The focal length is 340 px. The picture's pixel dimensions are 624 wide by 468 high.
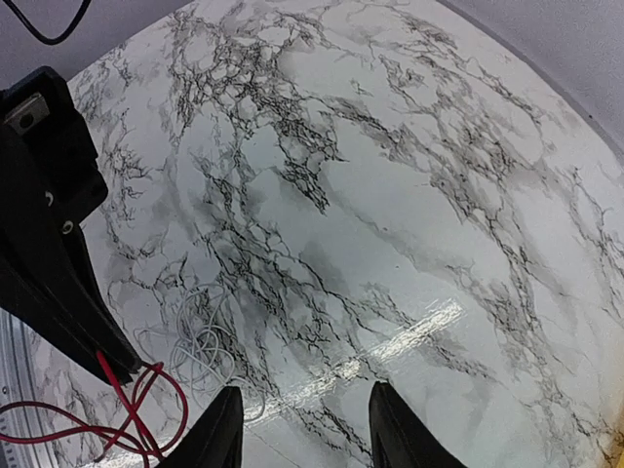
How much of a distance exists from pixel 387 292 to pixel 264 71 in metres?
0.301

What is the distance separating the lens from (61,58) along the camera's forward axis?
0.523 meters

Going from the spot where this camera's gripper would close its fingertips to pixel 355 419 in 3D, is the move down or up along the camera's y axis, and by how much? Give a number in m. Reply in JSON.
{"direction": "down", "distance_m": 0.087}

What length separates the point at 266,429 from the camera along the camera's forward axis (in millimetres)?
229

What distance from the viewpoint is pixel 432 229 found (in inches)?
10.52

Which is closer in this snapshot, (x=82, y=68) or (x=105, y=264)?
(x=105, y=264)

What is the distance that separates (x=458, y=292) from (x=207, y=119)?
32.1 cm

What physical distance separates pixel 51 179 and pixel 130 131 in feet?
1.074

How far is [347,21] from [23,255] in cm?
46.4

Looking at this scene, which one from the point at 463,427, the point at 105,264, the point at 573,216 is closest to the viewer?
the point at 463,427

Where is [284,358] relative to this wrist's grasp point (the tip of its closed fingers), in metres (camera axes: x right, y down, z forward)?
(-0.017, 0.047, 0.156)

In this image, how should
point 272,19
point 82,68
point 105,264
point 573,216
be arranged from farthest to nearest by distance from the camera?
point 82,68 → point 272,19 → point 105,264 → point 573,216

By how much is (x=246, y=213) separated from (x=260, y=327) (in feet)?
0.346

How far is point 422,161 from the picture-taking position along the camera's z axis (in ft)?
0.964

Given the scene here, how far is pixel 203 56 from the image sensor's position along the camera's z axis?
430 mm

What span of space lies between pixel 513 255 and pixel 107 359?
0.929 feet

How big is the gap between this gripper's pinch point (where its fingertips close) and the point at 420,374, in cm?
16.6

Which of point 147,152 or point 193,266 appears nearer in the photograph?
point 193,266

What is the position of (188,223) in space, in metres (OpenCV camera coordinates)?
(-0.112, -0.008, 0.315)

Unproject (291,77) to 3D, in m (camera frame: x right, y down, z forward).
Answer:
(-0.015, -0.182, 0.371)

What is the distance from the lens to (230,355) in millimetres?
255

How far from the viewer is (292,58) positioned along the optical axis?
0.386 meters

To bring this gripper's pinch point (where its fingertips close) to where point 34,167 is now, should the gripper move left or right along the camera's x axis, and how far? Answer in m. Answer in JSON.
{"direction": "left", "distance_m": 0.083}

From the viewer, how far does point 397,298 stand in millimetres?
251

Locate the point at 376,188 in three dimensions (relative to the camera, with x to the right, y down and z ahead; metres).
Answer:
(0.064, -0.038, 0.292)

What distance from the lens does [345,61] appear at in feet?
1.202

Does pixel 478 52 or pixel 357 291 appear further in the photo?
pixel 478 52
